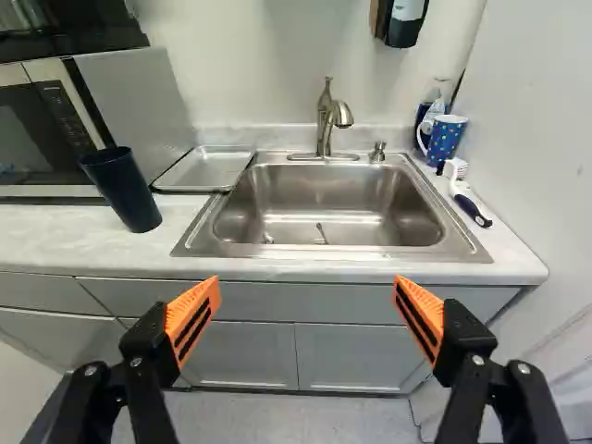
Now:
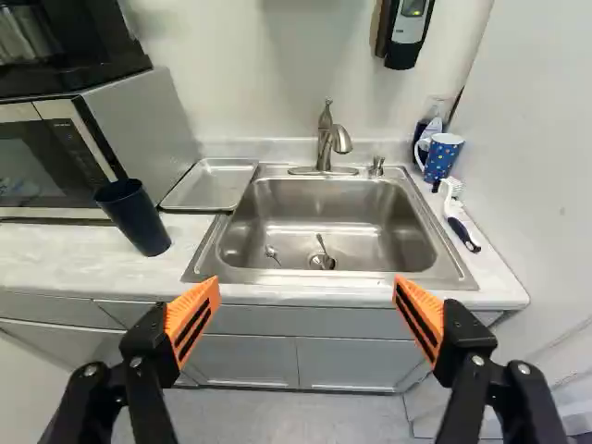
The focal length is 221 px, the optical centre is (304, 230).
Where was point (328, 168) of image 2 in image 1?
[328, 154]
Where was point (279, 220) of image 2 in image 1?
[278, 209]
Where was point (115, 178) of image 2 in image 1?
[103, 147]
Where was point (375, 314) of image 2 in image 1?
[380, 292]
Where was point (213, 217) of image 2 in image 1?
[207, 198]
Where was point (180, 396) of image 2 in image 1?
[173, 398]
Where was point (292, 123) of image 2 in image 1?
[291, 109]
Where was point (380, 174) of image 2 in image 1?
[382, 159]
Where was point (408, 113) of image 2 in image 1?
[408, 98]
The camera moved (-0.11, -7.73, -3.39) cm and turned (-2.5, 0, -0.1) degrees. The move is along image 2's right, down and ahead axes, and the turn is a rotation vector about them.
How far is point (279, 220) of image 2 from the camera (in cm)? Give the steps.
Same point in image 1: (278, 209)
Lens distortion: small
With the camera's turn undone = (278, 209) rotated by (2.5, 0, 0.1) degrees = (278, 199)
Shift in y = 199 - 220 = -21 px
Pixels from centre = 199 - 230 = -31 px
Depth = (focal length * move down - pixels from centre * move ahead) / shift = (221 * (-7.73) - (-31) * (-3.39)) / (-21) = (-1708.33 - 105.09) / (-21) = -1813.42 / (-21) = 86.4 cm
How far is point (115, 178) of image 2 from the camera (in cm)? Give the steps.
Same point in image 1: (103, 147)
Lens distortion: small
With the camera's turn undone = (103, 147) rotated by (2.5, 0, 0.1) degrees = (100, 135)
Shift in y = 135 - 178 = -43 px
Pixels from centre = 135 - 230 = -95 px
Depth = (focal length * move down - pixels from centre * move ahead) / shift = (221 * (-7.73) - (-95) * (-3.39)) / (-43) = (-1708.33 - 322.05) / (-43) = -2030.38 / (-43) = 47.2 cm
